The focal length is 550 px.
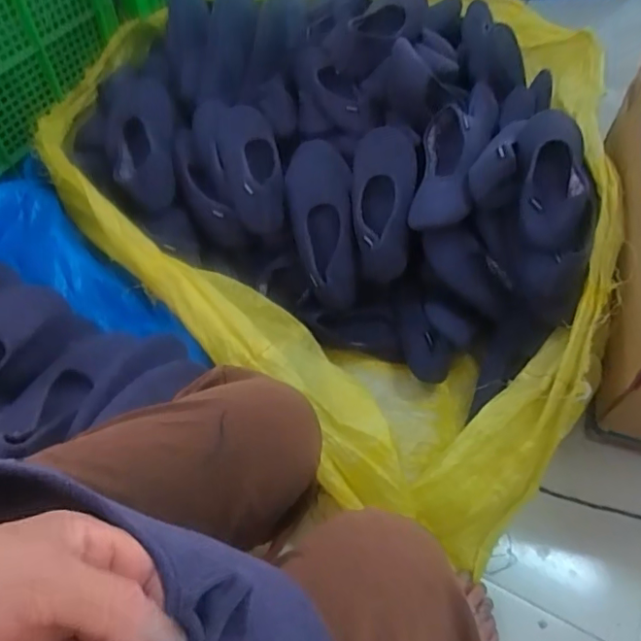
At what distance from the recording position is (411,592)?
0.991 ft

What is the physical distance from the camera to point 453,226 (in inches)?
33.55

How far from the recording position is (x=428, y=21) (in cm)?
111.7

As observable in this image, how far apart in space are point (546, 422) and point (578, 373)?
0.257 ft

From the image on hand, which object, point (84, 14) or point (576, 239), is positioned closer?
point (576, 239)

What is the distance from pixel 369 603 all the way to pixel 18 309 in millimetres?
522

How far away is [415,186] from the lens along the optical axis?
2.860 ft

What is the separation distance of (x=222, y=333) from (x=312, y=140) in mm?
408

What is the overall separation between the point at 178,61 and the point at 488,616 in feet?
3.491

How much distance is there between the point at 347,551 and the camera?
0.321 m

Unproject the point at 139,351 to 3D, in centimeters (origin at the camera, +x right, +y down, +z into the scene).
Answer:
(-20.4, 3.5, 61.6)

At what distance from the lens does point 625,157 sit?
2.945 feet

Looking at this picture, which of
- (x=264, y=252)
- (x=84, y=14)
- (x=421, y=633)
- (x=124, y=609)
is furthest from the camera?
(x=84, y=14)

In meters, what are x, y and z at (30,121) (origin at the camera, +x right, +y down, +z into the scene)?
(-0.551, -0.378, 1.038)

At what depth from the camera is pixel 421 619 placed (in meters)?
0.302

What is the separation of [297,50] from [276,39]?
65 millimetres

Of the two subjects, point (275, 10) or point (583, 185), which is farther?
point (275, 10)

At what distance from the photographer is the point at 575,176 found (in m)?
0.815

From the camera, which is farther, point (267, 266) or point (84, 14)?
point (84, 14)

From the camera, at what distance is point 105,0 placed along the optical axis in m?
1.096

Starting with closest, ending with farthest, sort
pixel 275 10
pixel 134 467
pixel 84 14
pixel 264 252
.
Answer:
1. pixel 134 467
2. pixel 264 252
3. pixel 84 14
4. pixel 275 10

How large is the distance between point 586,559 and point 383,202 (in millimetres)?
613

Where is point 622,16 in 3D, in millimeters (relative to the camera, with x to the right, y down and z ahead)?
(762, -767, 1380)
